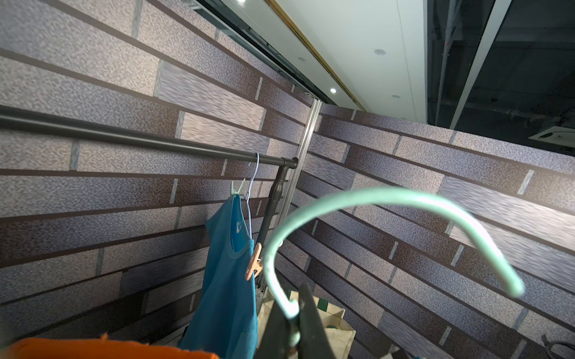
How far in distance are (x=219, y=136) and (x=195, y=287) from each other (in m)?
0.551

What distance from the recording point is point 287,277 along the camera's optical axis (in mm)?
1045

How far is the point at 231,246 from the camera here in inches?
17.60

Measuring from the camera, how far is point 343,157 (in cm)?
88.9

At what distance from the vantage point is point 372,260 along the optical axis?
2.668 ft

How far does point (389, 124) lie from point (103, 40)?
0.840 meters

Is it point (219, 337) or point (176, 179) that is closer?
point (219, 337)

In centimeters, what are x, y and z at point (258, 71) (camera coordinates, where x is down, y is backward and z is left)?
(-33.6, -68.2, 10.8)

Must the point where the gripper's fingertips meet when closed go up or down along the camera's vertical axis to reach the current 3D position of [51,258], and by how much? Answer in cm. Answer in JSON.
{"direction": "down", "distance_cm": 10.5}

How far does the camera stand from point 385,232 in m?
0.786

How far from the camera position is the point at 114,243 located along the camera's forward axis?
502 millimetres

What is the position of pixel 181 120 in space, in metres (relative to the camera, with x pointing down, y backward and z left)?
(-0.145, -0.535, 0.289)

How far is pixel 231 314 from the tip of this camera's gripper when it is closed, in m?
0.363

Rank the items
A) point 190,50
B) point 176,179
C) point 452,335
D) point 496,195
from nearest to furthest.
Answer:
point 190,50 → point 176,179 → point 496,195 → point 452,335

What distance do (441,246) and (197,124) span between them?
2.842 feet

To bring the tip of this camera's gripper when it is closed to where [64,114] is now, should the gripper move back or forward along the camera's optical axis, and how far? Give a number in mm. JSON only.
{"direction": "forward", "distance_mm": 269}

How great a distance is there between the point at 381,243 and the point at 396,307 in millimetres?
226

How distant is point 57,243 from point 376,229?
0.913m

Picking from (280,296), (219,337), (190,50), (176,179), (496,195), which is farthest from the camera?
(496,195)

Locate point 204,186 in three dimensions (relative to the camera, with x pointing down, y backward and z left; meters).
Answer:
(0.026, -0.661, 0.281)

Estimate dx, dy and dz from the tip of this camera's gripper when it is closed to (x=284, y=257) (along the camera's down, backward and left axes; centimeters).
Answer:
(33.8, -96.4, 3.3)

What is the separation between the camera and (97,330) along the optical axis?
53.5 cm

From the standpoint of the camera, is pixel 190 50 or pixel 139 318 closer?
pixel 190 50

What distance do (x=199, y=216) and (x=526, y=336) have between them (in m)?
1.036

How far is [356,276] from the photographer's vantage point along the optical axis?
0.847 m

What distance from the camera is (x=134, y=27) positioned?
0.402 meters
